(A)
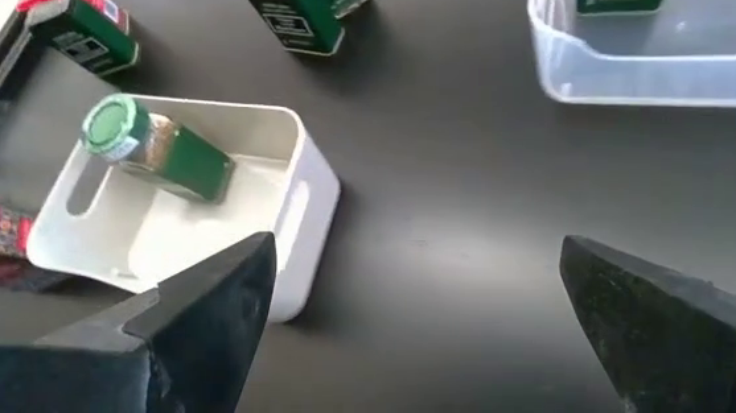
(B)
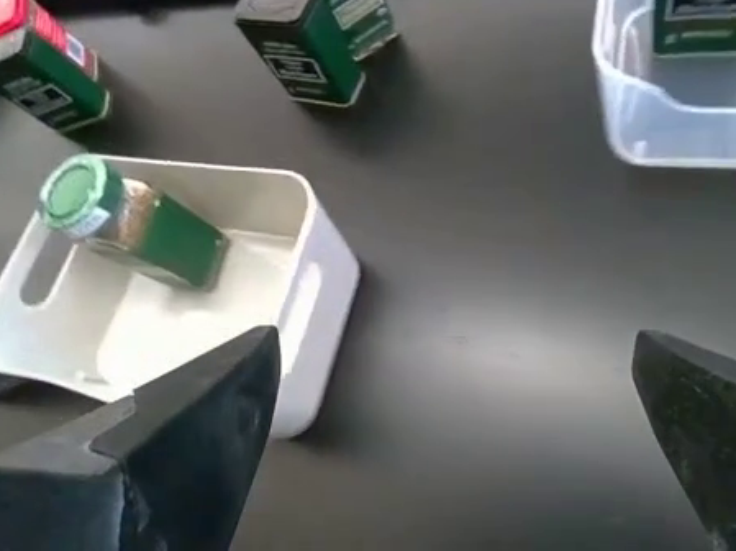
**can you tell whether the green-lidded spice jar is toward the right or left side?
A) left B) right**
A

